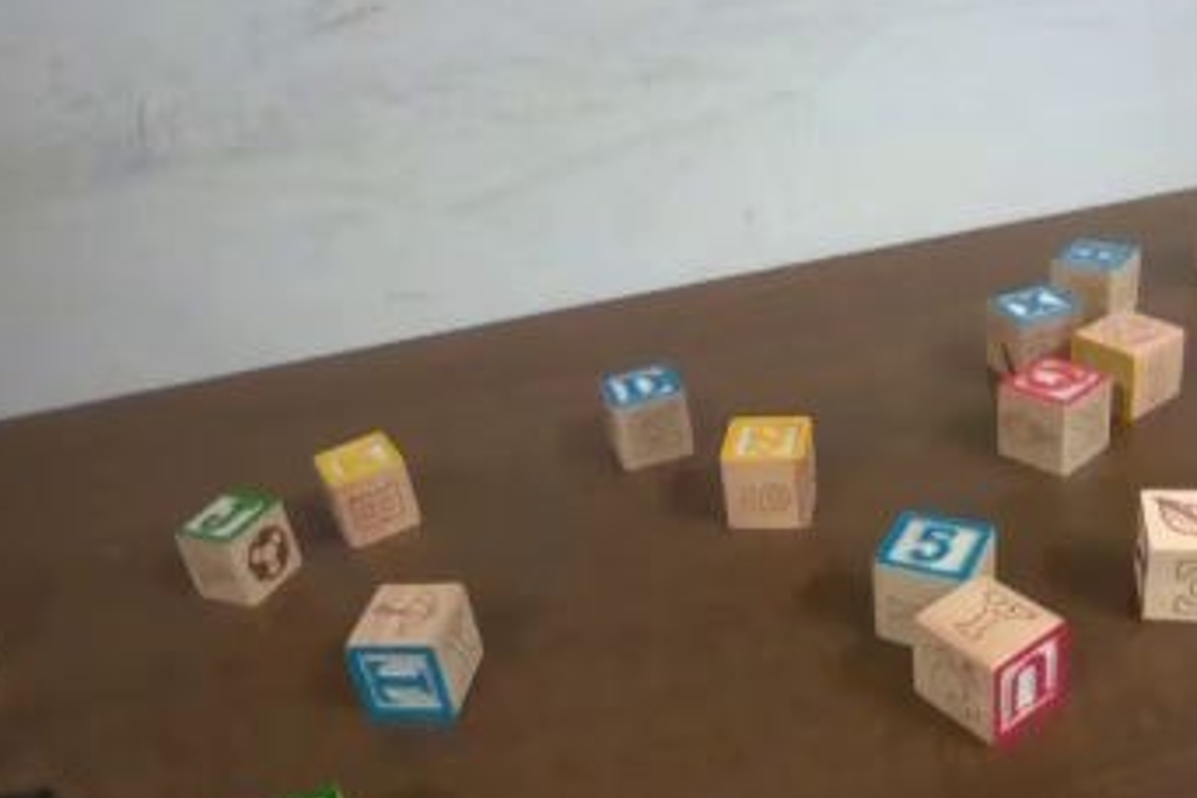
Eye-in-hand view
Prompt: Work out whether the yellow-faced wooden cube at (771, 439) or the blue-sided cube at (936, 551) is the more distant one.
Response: The yellow-faced wooden cube

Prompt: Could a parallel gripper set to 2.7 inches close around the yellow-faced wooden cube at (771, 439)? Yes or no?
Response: Yes

